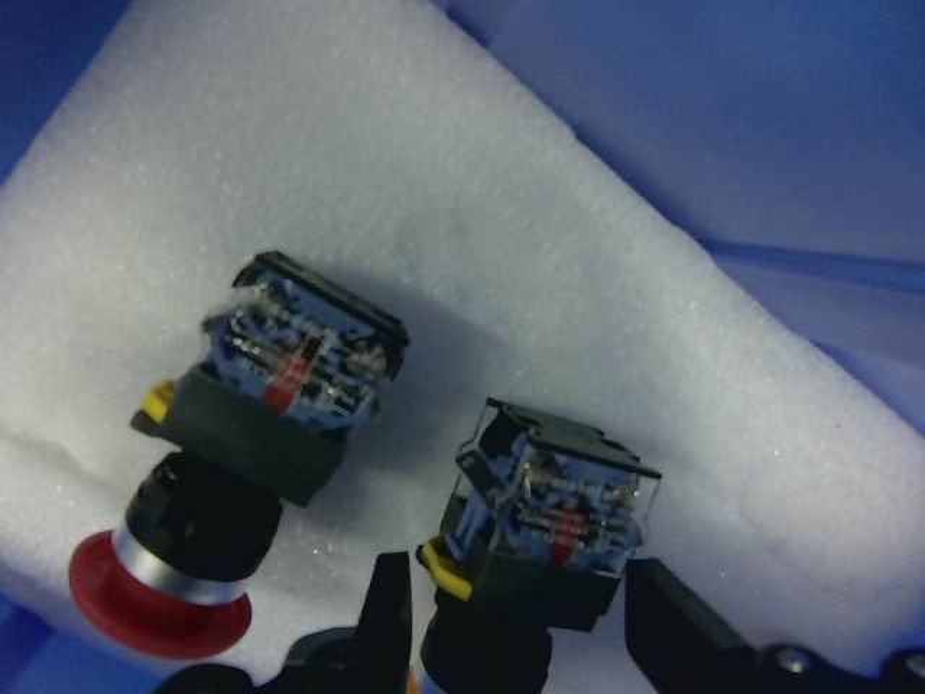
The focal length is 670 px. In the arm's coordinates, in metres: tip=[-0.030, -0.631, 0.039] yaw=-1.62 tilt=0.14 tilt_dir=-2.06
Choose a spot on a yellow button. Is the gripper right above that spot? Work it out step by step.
Yellow button: at (447, 570)
Going straight down, the gripper lands at: (518, 589)
Error right in the image ≈ -0.018 m
Error up in the image ≈ 0.012 m
Image right, in the arm's axes = (cos(yaw), sin(yaw)) = (cos(-1.62), sin(-1.62)) = (-0.049, -0.999)
Image up, in the arm's axes = (-sin(yaw), cos(yaw)) = (0.999, -0.049)
Move = error right · image right + error up · image up = -0.018 · (-0.049, -0.999) + 0.012 · (0.999, -0.049) = (0.013, 0.017) m
Target = tip + move = (-0.030, -0.631) + (0.013, 0.017) = (-0.017, -0.614) m
Distance to move = √(0.013² + 0.017²) = 0.021 m
Lined up (within 0.02 m)? 0.021 ≥ 0.02, so no
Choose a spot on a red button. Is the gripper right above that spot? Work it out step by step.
Red button: at (268, 435)
Going straight down, the gripper lands at: (518, 589)
Error right in the image ≈ -0.052 m
Error up in the image ≈ 0.045 m
Image right, in the arm's axes = (cos(yaw), sin(yaw)) = (cos(-1.62), sin(-1.62)) = (-0.049, -0.999)
Image up, in the arm's axes = (-sin(yaw), cos(yaw)) = (0.999, -0.049)
Move = error right · image right + error up · image up = -0.052 · (-0.049, -0.999) + 0.045 · (0.999, -0.049) = (0.048, 0.050) m
Target = tip + move = (-0.030, -0.631) + (0.048, 0.050) = (0.018, -0.581) m
Distance to move = √(0.048² + 0.050²) = 0.069 m
Lined up (within 0.02 m)? 0.069 ≥ 0.02, so no
